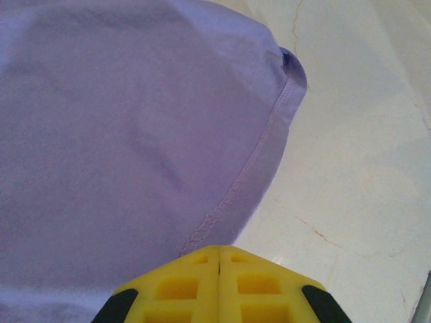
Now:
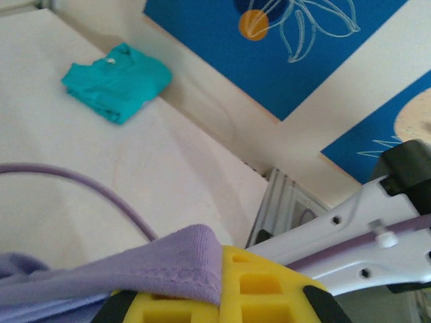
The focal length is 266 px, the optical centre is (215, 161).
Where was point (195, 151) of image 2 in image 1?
[399, 26]
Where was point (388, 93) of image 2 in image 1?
out of view
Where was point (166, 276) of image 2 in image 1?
on the gripper
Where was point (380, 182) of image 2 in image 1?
moved
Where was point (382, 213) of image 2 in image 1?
out of view
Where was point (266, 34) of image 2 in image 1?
out of view
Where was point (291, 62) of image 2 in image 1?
out of view
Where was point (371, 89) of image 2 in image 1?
out of view
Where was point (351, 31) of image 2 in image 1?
out of view
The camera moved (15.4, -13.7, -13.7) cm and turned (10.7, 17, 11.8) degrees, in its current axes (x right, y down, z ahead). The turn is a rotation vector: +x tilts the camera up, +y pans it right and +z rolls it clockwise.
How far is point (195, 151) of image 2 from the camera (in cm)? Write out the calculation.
In image 1: (399, 26)
Lens distortion: small
With the camera's turn undone = (399, 26) rotated by (-10.7, -17, -11.8) degrees = (272, 75)
Disparity in x = 272 - 195 = 77 px
Pixels from centre = 272 - 215 = 57 px
Depth = (focal length · move right - pixels from centre · move ahead) / disparity = (266 · 15.4 - 57 · (-13.7)) / 77 = (4096.4 - (-780.9)) / 77 = 4877.3 / 77 = 63.3 cm
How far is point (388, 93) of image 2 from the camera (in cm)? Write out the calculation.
In image 1: out of view, so can't triangulate
Depth ≈ 52.7 cm
